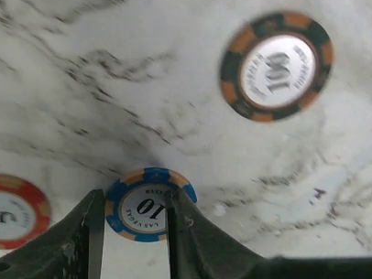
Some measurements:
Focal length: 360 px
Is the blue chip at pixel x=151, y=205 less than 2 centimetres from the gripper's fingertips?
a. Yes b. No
a. Yes
